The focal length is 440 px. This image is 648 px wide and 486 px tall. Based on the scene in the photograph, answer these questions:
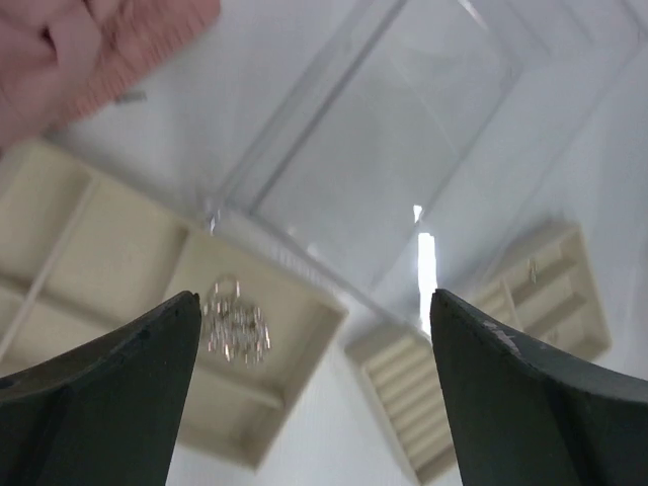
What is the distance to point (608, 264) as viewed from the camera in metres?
0.430

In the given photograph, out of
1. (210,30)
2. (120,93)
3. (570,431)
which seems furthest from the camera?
(210,30)

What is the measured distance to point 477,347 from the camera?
10.4cm

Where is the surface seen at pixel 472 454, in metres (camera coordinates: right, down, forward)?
(0.037, 0.052, 0.108)

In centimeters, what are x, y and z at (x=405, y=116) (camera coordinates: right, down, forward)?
(6.1, -9.5, 33.2)

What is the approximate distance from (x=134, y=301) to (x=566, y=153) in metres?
0.375

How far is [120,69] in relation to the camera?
0.247 m

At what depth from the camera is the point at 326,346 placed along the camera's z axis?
0.311m

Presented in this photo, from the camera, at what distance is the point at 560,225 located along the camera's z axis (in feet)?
1.313

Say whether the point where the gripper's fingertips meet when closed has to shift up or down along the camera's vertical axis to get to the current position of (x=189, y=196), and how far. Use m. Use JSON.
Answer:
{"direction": "up", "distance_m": 0.049}

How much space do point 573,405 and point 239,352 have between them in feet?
0.880

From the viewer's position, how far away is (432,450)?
369mm

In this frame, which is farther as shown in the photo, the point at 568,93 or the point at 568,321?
the point at 568,321

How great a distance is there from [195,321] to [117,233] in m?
0.161

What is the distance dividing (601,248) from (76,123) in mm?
455

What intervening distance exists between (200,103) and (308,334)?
178 mm

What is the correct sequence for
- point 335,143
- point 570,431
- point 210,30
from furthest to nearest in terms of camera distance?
point 335,143 → point 210,30 → point 570,431

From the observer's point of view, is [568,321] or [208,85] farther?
[568,321]

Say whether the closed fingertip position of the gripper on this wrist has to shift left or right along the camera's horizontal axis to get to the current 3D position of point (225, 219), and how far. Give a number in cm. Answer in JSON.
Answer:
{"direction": "left", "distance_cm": 6.3}

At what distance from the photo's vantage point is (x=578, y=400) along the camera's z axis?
0.212 ft

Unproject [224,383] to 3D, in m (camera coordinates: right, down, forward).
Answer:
(-0.070, 0.098, 0.304)

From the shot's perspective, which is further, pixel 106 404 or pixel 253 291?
pixel 253 291

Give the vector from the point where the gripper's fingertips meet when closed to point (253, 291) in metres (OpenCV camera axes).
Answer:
(-0.046, 0.015, 0.158)

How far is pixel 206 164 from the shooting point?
288 millimetres

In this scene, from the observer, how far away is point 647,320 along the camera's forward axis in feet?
1.519

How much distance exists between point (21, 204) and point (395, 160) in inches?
9.78

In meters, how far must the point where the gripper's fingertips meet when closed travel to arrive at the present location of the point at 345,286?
0.188
